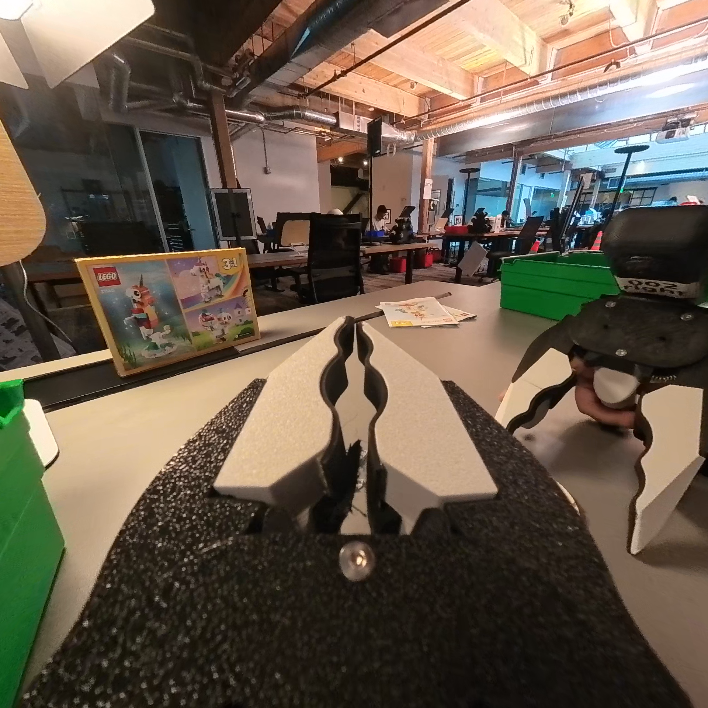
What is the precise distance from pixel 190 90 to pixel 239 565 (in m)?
5.927

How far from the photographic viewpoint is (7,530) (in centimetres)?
12.4

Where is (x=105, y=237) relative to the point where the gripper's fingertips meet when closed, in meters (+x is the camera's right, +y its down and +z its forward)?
(-2.043, -0.944, 2.288)

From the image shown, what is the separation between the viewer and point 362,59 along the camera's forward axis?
12.379 feet

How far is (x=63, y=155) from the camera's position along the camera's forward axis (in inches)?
163.15

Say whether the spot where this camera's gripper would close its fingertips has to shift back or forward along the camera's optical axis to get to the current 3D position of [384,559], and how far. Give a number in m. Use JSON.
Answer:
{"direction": "back", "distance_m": 0.102}

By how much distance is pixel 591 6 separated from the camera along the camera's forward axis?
152.62 inches

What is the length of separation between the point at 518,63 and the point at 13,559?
6.700 m

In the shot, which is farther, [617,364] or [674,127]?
[674,127]

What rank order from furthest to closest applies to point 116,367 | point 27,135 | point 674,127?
point 674,127 → point 27,135 → point 116,367

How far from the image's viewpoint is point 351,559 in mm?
52

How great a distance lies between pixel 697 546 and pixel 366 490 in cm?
19.0

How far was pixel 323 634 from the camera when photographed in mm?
42

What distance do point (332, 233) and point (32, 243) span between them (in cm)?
206.7

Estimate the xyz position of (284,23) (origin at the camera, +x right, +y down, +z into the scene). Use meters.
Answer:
(-0.857, -4.092, 3.681)

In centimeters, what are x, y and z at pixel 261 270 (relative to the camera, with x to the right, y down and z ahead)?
(-77.3, -69.3, 247.6)

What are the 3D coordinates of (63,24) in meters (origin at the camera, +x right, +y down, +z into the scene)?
(-0.364, -0.413, 0.373)

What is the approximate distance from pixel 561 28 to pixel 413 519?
706.3 centimetres

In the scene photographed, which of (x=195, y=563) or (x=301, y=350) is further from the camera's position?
(x=301, y=350)

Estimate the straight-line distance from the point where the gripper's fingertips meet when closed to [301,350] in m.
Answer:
0.049

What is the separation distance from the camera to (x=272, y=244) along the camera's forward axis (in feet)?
12.341

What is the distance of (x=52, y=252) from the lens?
4105mm

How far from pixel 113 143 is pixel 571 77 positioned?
7.074 m

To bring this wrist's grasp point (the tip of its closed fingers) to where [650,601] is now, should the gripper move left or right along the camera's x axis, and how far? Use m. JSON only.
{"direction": "right", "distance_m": 0.144}

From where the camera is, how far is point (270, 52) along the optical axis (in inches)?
136.24

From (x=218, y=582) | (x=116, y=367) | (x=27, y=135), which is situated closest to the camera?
(x=218, y=582)

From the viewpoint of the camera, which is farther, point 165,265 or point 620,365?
point 165,265
